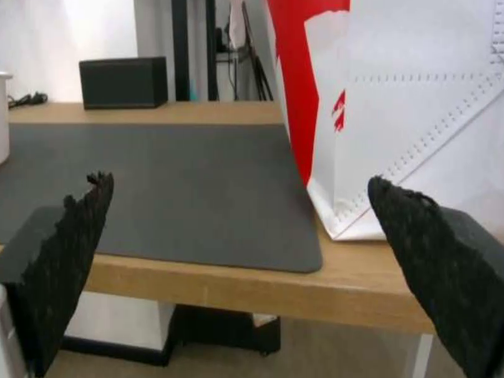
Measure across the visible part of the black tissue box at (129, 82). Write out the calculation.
Real size ~ 22.2 cm
Endpoints: (82, 85), (166, 81)
Apparent size = sqrt((166 - 82)**2 + (85 - 81)**2) = 84 px
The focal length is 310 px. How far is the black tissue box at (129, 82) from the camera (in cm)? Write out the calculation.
Depth = focal length * real size / apparent size = 310 * 22.2 / 84 = 81.9 cm
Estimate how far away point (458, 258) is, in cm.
8.1
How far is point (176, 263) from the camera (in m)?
0.22
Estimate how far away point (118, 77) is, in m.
0.78
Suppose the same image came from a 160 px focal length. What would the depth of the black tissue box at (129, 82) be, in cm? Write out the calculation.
Depth = focal length * real size / apparent size = 160 * 22.2 / 84 = 42.3 cm
